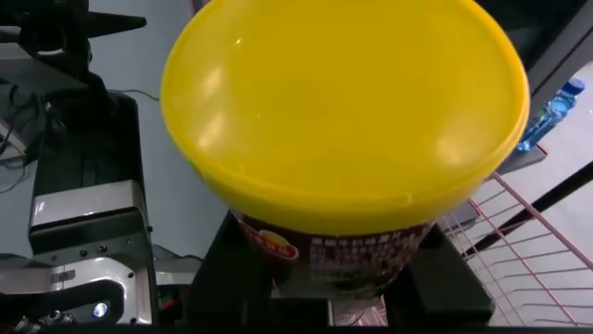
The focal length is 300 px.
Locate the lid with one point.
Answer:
(342, 103)

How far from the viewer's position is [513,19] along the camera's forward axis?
0.367 metres

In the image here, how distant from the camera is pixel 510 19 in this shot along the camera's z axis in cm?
36.7

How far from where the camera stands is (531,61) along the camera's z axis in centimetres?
38.0
